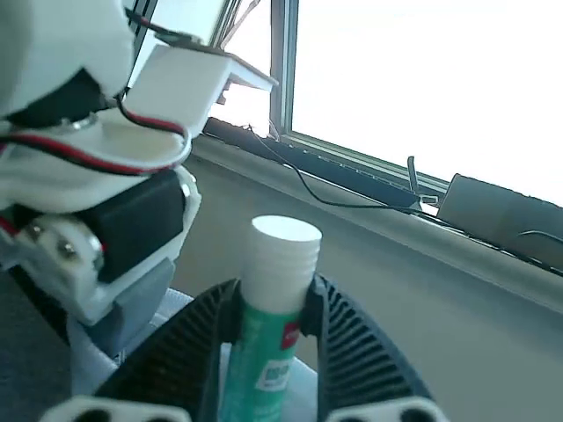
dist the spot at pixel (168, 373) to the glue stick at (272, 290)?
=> 0.036 m.
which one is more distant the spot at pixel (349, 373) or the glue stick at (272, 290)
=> The glue stick at (272, 290).
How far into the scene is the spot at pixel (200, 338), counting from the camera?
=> 0.096 m.
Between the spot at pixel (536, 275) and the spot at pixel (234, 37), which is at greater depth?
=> The spot at pixel (234, 37).
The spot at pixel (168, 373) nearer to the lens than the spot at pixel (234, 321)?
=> Yes.
